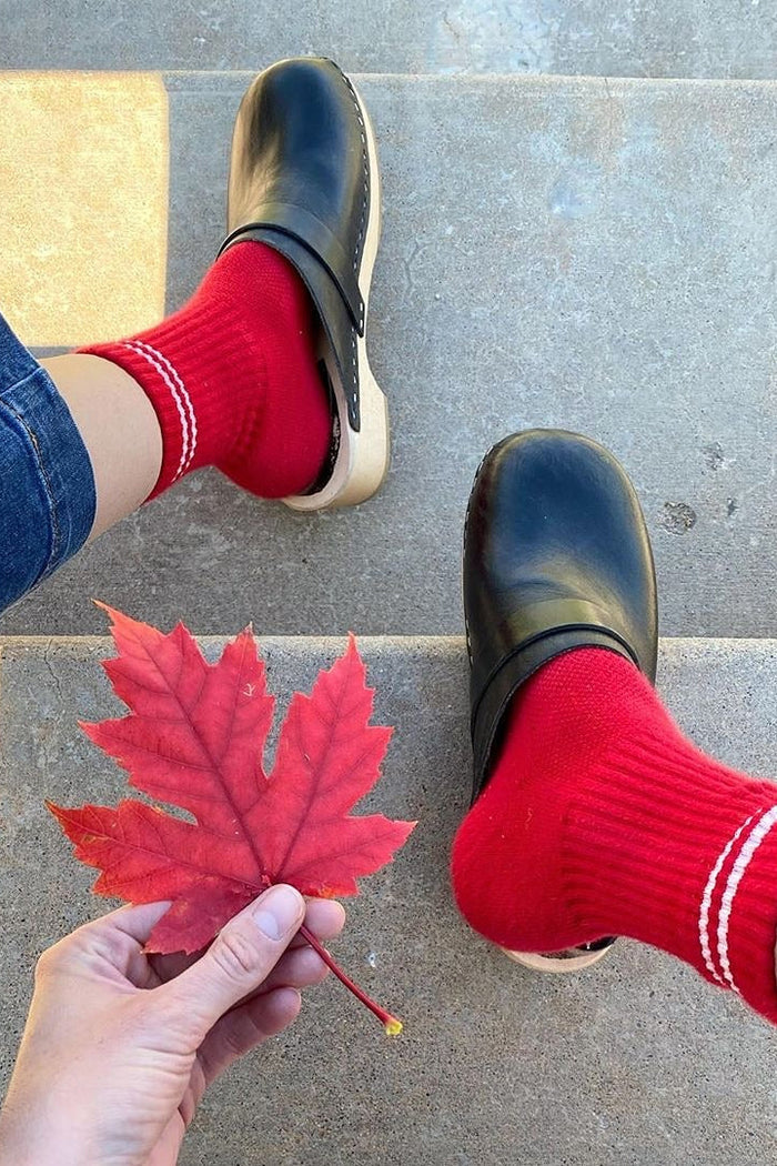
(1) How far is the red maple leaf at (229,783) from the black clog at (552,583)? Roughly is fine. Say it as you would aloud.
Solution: Twenty-six centimetres
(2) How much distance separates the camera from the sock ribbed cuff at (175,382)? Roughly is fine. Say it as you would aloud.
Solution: Sixty-four centimetres
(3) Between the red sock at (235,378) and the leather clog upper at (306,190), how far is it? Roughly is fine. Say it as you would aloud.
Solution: Fourteen centimetres
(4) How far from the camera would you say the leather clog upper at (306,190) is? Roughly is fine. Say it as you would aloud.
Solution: Seventy-six centimetres
